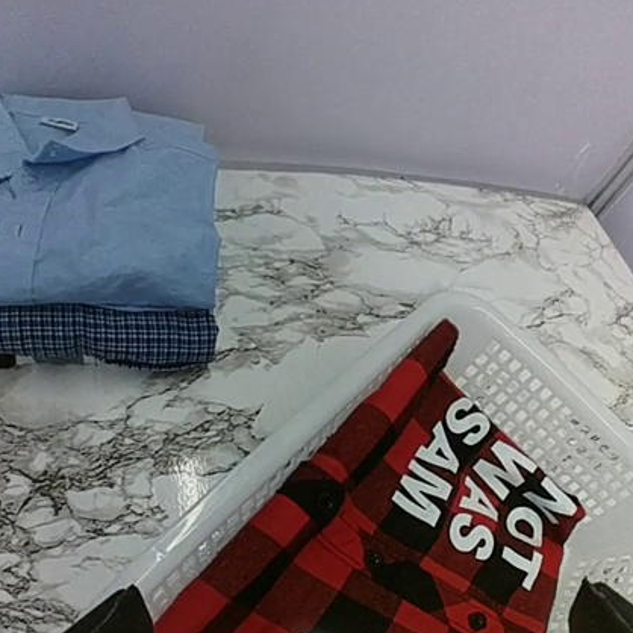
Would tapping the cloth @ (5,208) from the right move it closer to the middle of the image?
no
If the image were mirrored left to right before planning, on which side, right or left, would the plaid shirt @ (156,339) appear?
right
